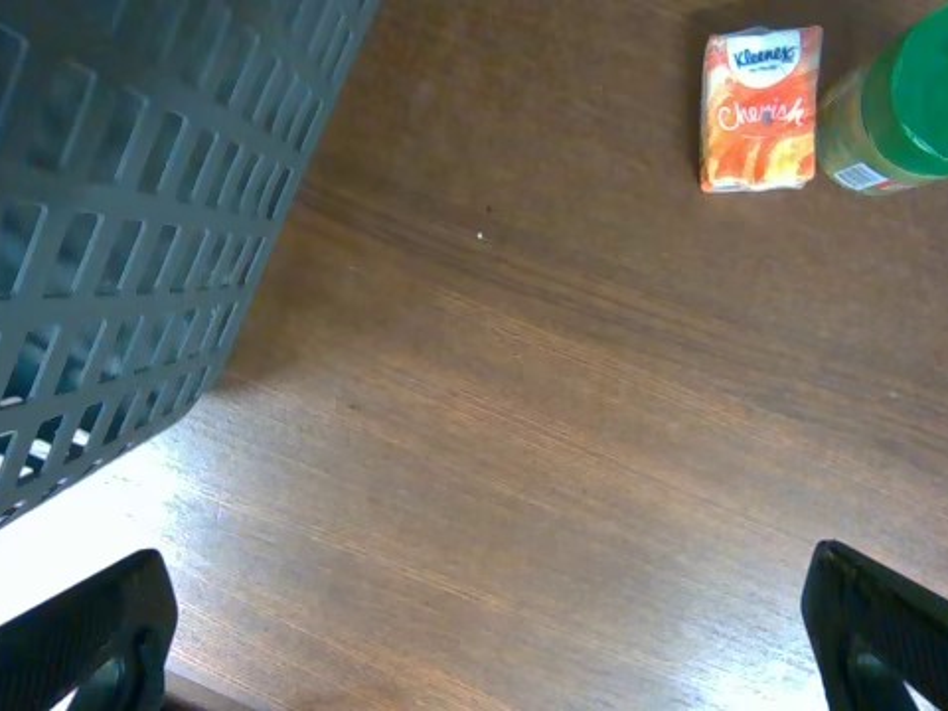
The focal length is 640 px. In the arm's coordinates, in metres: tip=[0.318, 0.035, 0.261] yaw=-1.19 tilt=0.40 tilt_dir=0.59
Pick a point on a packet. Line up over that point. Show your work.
Packet: at (761, 66)
Where the gripper would land: (533, 386)
Gap right in the picture ≈ 0.110 m
Gap up in the picture ≈ 0.165 m
Picture right, in the arm's axes = (cos(yaw), sin(yaw)) = (cos(-1.19), sin(-1.19)) = (0.372, -0.928)
Picture up, in the arm's axes = (-sin(yaw), cos(yaw)) = (0.928, 0.372)
Move = gap right · picture right + gap up · picture up = 0.110 · (0.372, -0.928) + 0.165 · (0.928, 0.372) = (0.194, -0.041) m
New position = tip + move = (0.318, 0.035) + (0.194, -0.041) = (0.512, -0.006) m
Distance to move = √(0.194² + (-0.041)²) = 0.198 m
Already lined up (within 0.02 m)? 0.198 ≥ 0.02, so no
